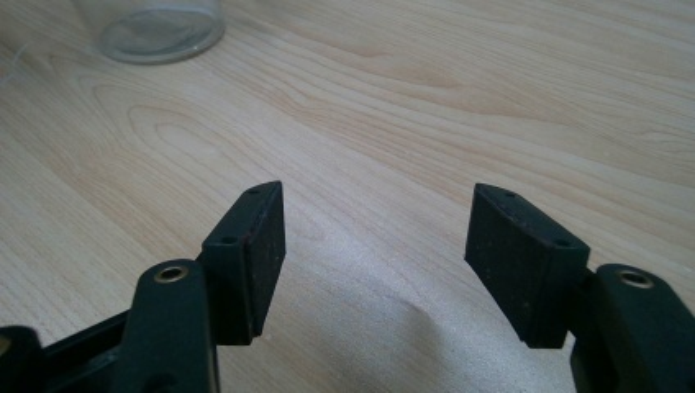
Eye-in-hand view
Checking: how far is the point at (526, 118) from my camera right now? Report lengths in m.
0.189
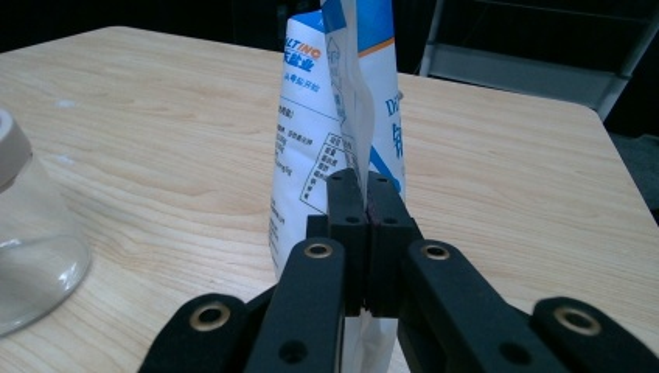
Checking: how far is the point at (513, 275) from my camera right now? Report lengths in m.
0.209
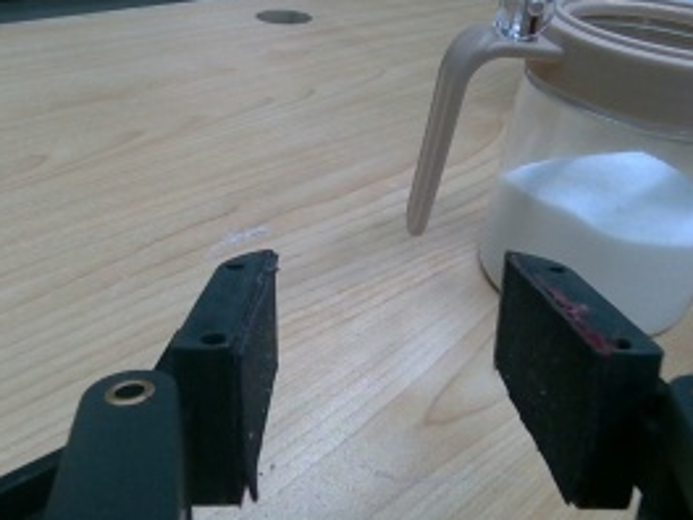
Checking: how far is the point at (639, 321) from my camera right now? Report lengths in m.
0.193
